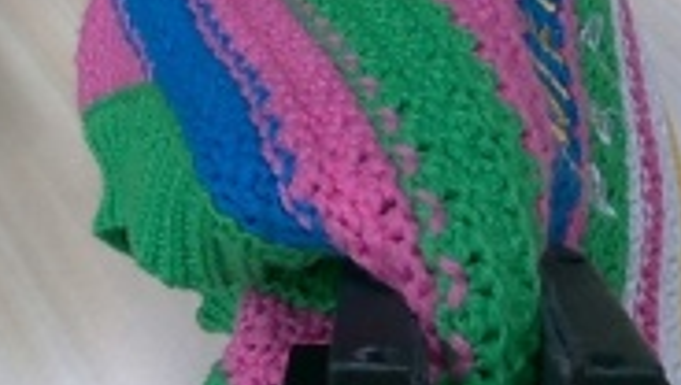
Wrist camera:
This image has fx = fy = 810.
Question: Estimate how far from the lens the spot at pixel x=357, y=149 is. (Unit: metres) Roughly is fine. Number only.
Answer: 0.09

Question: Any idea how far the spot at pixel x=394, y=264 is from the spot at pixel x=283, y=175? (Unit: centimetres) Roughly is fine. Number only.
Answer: 2

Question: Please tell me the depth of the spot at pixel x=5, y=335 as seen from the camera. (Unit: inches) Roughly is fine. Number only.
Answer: 10

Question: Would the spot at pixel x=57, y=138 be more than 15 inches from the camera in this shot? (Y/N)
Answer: N

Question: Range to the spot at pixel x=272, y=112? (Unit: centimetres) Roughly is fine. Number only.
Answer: 10

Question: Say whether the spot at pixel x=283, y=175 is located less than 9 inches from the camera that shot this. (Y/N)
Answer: Y

